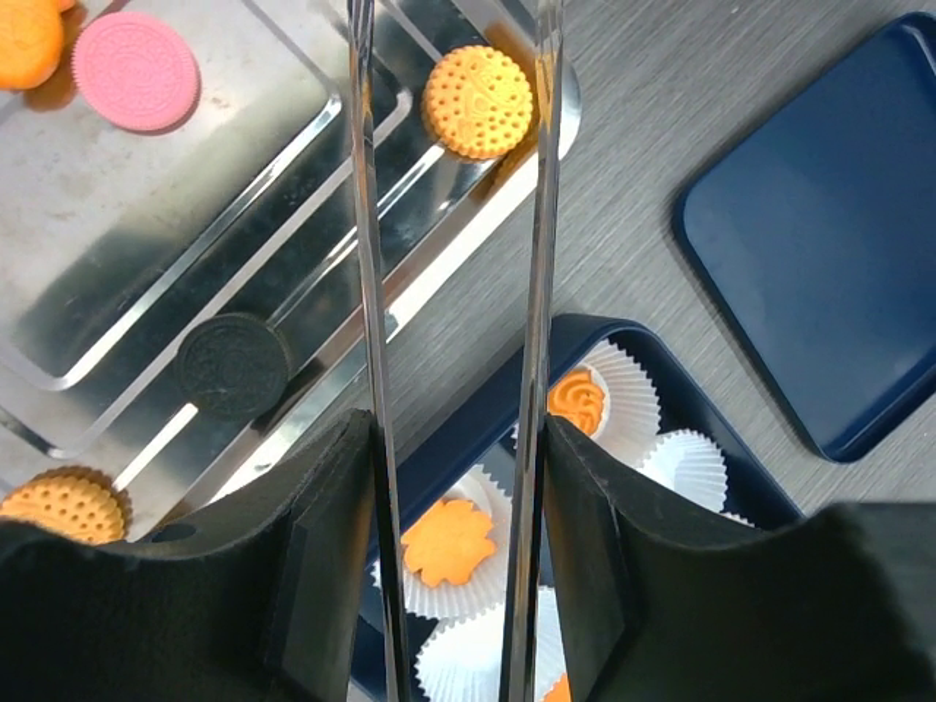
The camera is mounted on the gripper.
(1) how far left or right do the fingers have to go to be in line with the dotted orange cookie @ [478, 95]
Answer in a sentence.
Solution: The left/right gap between the gripper fingers and the dotted orange cookie @ [478, 95] measures 0.9 centimetres to the right.
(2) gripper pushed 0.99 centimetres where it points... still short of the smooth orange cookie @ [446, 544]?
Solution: Yes
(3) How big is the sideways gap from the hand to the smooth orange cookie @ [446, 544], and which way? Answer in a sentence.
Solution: The left-right offset of the smooth orange cookie @ [446, 544] with respect to the end effector is 0.7 centimetres to the left.
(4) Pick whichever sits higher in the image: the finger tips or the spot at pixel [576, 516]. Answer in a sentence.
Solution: In the image, the finger tips appear higher than the spot at pixel [576, 516].
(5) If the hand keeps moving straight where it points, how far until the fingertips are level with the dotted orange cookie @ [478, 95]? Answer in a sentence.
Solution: The gripper's remaining advance to be level with the dotted orange cookie @ [478, 95] is 16.7 centimetres.
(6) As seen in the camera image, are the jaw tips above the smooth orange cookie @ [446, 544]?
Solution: Yes.
